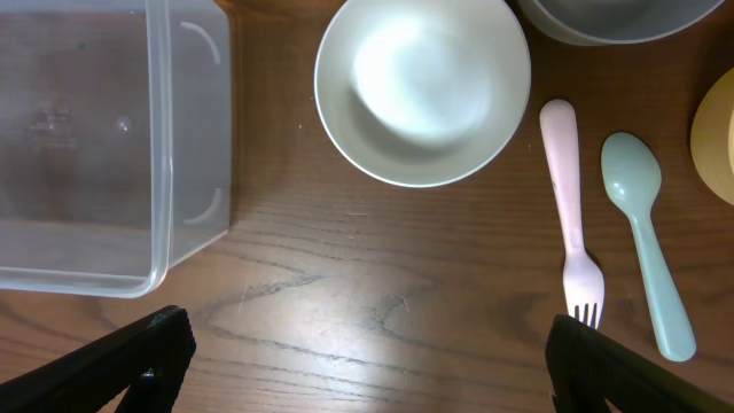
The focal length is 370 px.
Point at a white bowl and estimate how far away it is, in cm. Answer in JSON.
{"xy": [423, 85], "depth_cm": 24.9}
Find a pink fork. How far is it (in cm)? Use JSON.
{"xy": [570, 207], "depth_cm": 24.6}
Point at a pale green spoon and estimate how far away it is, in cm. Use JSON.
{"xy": [645, 231], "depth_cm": 24.2}
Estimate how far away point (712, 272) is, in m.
0.24
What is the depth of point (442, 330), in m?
0.27
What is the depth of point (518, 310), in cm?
26.2
